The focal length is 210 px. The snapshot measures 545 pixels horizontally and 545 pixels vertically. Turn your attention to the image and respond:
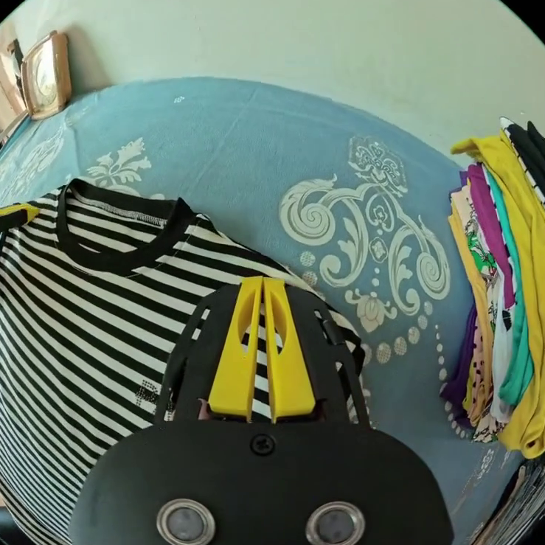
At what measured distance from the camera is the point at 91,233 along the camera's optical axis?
17.8 cm

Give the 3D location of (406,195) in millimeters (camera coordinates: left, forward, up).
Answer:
(-182, 238, 106)

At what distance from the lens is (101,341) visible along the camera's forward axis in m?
0.141

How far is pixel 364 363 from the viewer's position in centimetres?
16.2

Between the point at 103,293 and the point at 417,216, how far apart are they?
0.368 metres

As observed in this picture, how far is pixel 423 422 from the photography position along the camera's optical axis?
0.463 ft

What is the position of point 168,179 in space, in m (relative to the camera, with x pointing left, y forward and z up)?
(0.120, 0.210, 0.110)

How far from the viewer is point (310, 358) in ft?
0.241

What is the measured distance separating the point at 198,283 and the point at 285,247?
0.278ft

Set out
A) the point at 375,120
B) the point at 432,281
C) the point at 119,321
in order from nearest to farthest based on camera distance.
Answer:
the point at 119,321 < the point at 432,281 < the point at 375,120

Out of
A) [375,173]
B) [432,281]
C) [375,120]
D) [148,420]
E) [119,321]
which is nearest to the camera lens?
[148,420]

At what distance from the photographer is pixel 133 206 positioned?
18.8 centimetres

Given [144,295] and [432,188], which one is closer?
[144,295]

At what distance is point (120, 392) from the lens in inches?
5.02

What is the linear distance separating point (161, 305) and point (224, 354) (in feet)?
0.382

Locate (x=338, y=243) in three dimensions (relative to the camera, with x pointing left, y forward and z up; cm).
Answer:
(-6.5, 19.8, 2.9)

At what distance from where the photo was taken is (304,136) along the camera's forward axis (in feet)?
0.828

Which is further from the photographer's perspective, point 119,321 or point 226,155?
point 226,155

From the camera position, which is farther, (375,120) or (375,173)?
(375,120)

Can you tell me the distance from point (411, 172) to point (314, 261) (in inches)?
9.39

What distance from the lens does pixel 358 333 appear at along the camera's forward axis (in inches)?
6.62

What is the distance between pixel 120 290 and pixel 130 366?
7.0 centimetres

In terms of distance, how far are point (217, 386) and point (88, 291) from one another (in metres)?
0.192
